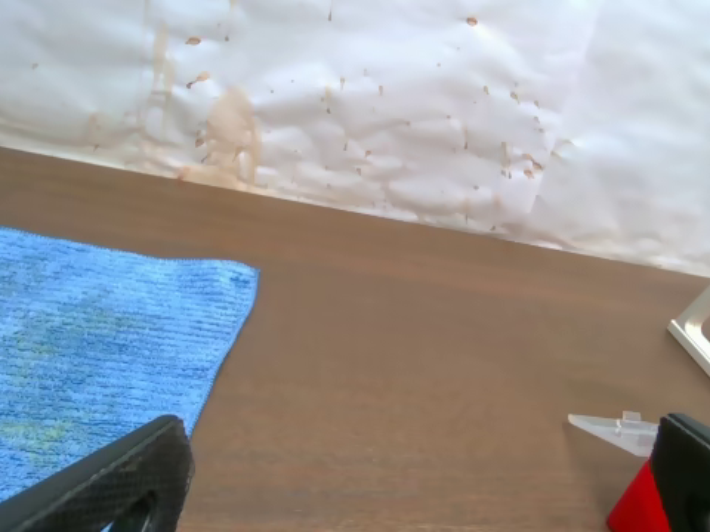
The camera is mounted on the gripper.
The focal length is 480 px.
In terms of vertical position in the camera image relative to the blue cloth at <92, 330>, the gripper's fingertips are further down.
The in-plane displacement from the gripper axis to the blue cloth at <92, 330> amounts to 23.1 cm to the left and 11.0 cm down.
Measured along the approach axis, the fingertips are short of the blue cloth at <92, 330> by 18.8 cm.
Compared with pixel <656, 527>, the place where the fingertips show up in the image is higher.
